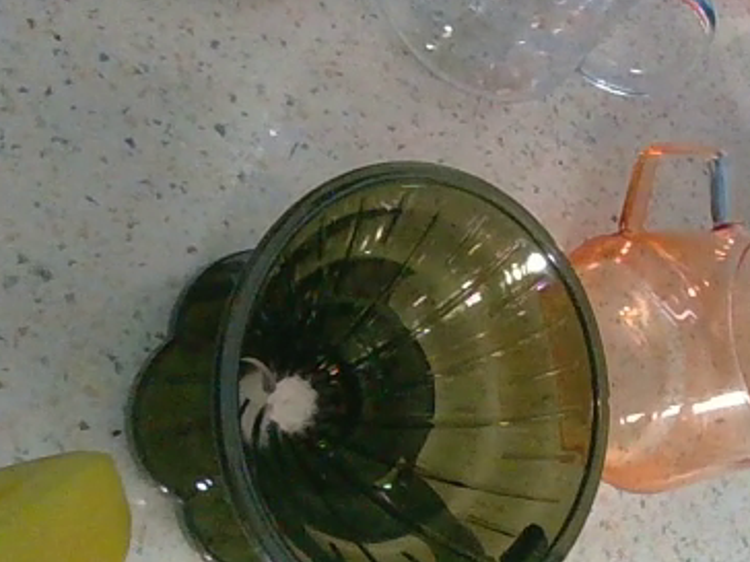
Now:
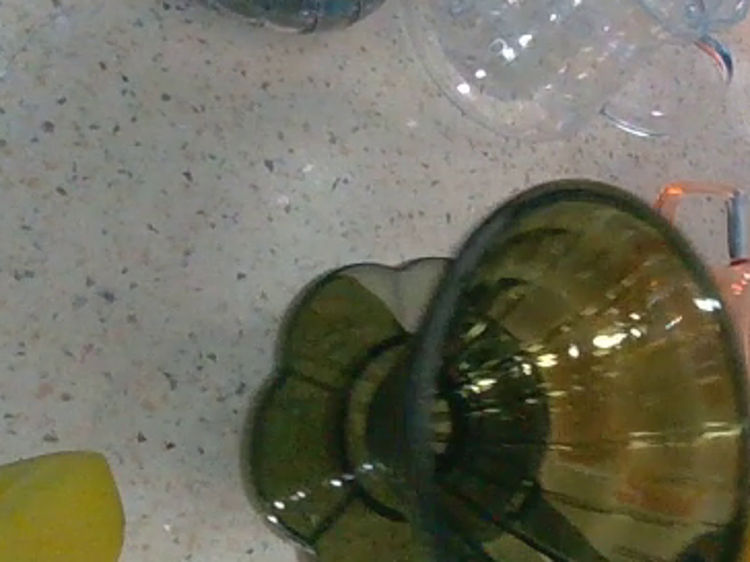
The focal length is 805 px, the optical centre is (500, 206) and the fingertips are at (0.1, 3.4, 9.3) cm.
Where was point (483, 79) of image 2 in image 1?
[451, 36]
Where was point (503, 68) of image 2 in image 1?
[473, 24]
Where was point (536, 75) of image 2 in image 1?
[508, 31]
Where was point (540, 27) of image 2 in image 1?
out of view
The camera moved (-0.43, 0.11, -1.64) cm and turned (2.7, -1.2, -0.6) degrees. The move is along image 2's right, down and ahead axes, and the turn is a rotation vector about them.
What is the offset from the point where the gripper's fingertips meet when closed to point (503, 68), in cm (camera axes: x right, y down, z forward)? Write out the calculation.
Match in image 1: (473, 24)
Lens distortion: small
Corrected for the turn = (473, 24) rotated by (-2.7, 1.2, 0.6) degrees = (492, 63)
Shift in x = 492 - 503 = -11 px
Pixels from centre = 492 - 500 = -8 px
Depth = (focal length * move right - pixels from centre * move ahead) / shift = (805 * (-0.43) - (-8) * (-1.64)) / (-11) = (-346.15 - 13.12) / (-11) = -359.27 / (-11) = 32.7 cm
Right of the camera = (x - centre x) * depth / focal length = (503 - 500) * 32.7 / 805 = 0.1 cm
Down from the camera = (y - centre y) * depth / focal length = (68 - 206) * 32.7 / 805 = -5.6 cm
From the fingertips = (right, down, depth) - fingertips = (0.1, -5.6, 32.7) - (0.1, 3.4, 9.3) = (0.0, -9.0, 23.4) cm
Between the fingers? no
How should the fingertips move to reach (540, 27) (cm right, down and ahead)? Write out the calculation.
Match in image 1: out of view, so can't triangulate
Depth by eye ~ 29.1 cm
Right of the camera = (x - centre x) * depth / focal length = (540 - 500) * 29.1 / 805 = 1.4 cm
Down from the camera = (y - centre y) * depth / focal length = (27 - 206) * 29.1 / 805 = -6.5 cm
From the fingertips = (right, down, depth) - fingertips = (1.4, -6.5, 29.1) - (0.1, 3.4, 9.3) = (1.3, -9.9, 19.8) cm
Between the fingers? no
